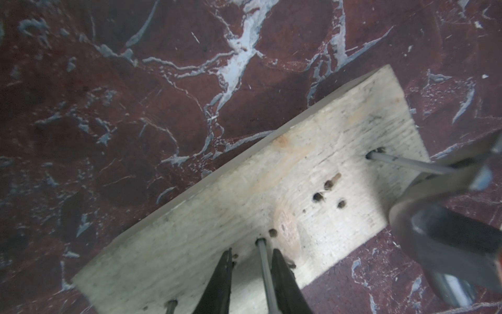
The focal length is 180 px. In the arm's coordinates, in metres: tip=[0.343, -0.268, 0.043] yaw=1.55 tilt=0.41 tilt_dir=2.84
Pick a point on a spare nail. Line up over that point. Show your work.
Spare nail: at (265, 269)
Going straight down, the gripper lands at: (250, 252)
Error right in the picture ~ 0.006 m
Error up in the picture ~ 0.000 m
Picture right, in the arm's axes = (cos(yaw), sin(yaw)) = (cos(1.55), sin(1.55)) = (0.021, 1.000)
Picture up, in the arm's axes = (-sin(yaw), cos(yaw)) = (-1.000, 0.021)
Move = error right * picture right + error up * picture up = 0.006 * (0.021, 1.000) + 0.000 * (-1.000, 0.021) = (0.000, 0.006) m
Goal = tip + move = (0.343, -0.268) + (0.000, 0.006) = (0.343, -0.262) m
Length of the move = sqrt(0.000**2 + 0.006**2) = 0.006 m
Already lined up (within 0.02 m)? 0.006 < 0.02, so yes
